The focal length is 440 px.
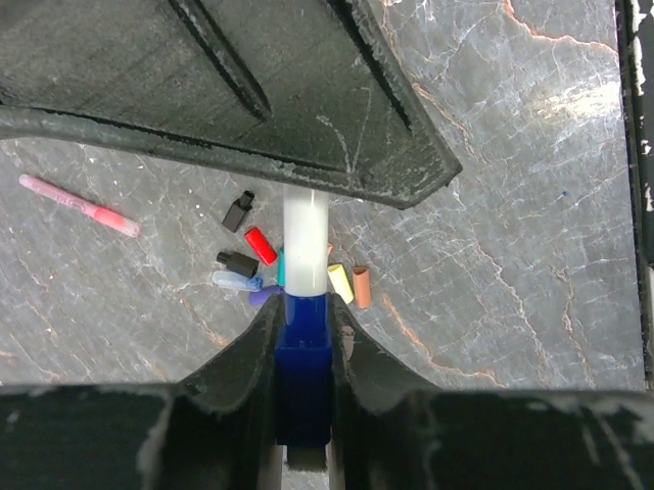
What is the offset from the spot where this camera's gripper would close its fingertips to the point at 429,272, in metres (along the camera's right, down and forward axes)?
(0.081, 0.001, 0.174)

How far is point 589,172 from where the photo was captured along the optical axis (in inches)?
10.48

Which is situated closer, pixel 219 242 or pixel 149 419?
pixel 149 419

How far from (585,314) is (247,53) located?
1.017ft

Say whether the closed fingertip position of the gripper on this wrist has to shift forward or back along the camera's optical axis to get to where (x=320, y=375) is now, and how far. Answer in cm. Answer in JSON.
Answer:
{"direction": "back", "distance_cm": 5.2}

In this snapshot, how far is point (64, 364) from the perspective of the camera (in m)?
0.50

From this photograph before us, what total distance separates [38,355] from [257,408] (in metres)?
0.56

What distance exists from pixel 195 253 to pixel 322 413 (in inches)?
11.74

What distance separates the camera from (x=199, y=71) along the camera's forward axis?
74 millimetres

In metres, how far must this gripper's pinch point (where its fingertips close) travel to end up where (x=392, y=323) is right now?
0.21

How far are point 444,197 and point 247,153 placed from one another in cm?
23.6

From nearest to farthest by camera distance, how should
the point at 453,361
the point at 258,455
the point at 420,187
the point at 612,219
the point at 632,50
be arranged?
the point at 258,455 < the point at 420,187 < the point at 632,50 < the point at 612,219 < the point at 453,361

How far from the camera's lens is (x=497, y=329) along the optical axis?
0.33 m

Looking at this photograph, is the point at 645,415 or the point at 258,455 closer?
the point at 645,415

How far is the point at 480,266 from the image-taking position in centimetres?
31.1

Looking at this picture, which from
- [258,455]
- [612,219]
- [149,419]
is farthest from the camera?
[612,219]

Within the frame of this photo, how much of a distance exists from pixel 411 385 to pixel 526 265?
0.26 m

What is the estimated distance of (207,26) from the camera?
7.2 centimetres

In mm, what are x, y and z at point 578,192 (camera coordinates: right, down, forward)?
(153, -32, 273)

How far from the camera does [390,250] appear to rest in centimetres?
32.3

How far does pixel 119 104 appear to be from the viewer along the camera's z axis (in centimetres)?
7.2

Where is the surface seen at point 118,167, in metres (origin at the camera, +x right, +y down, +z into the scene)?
(-0.172, -0.063, 0.356)

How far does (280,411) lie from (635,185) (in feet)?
0.86

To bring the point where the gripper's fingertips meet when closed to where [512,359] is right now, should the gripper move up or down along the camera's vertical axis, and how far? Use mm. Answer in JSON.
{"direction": "down", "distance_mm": 68}

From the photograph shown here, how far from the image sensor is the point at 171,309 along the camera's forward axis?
0.41 m

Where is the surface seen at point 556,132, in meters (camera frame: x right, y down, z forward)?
(0.134, -0.066, 0.262)

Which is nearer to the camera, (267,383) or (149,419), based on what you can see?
(149,419)
